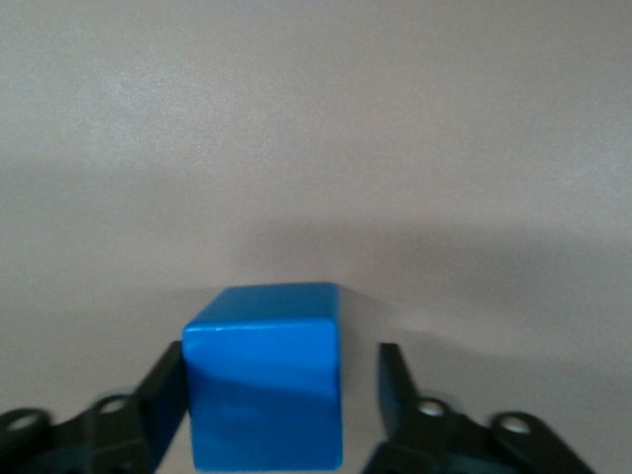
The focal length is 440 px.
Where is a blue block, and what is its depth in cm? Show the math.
Location: (265, 378)
Opposite edges: (186, 380), (340, 376)
Apparent size = sqrt((340 - 186)**2 + (380 - 376)**2) = 154 px
Physical size ~ 4.8 cm
Distance from the camera = focal length * physical size / apparent size = 440 * 4.8 / 154 = 13.7 cm
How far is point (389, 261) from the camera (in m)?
0.181
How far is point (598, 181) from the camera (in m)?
0.175
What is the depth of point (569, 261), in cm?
17.7
